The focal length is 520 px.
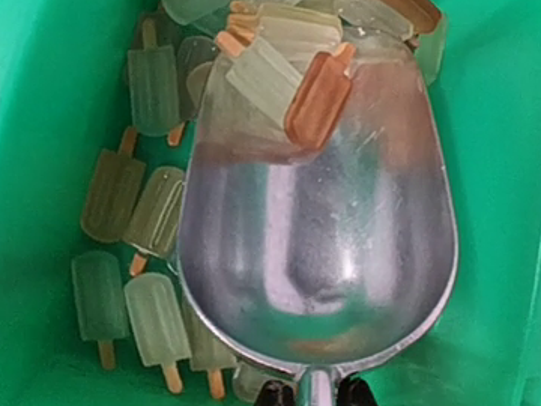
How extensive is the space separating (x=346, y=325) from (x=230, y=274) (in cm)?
2.7

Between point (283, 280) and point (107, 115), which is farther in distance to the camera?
point (107, 115)

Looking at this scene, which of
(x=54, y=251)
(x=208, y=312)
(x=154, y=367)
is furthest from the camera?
(x=154, y=367)

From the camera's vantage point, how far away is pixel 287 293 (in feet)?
0.363

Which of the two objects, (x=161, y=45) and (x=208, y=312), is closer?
(x=208, y=312)

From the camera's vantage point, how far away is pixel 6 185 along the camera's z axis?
0.089 metres

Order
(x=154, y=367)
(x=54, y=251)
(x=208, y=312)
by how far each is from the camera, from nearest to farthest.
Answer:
1. (x=208, y=312)
2. (x=54, y=251)
3. (x=154, y=367)

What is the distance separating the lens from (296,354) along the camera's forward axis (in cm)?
9.5

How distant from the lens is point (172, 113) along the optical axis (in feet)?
0.492

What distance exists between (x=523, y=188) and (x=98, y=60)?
0.108 m

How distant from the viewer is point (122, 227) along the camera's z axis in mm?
147

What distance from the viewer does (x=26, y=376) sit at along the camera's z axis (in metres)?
0.117

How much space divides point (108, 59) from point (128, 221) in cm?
4.7

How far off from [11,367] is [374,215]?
0.302 ft

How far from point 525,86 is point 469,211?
3.4cm

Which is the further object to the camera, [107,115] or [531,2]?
[107,115]

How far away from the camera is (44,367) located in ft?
0.429

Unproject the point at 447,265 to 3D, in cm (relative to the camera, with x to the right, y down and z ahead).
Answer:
(3.6, 1.3, 10.2)

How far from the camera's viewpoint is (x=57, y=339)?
0.140 m

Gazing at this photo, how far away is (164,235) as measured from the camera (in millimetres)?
149

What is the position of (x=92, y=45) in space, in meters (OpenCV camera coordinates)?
(-0.044, -0.037, 0.116)

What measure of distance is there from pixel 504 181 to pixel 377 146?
0.109ft

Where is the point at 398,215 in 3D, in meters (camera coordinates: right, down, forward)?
(0.029, 0.003, 0.115)
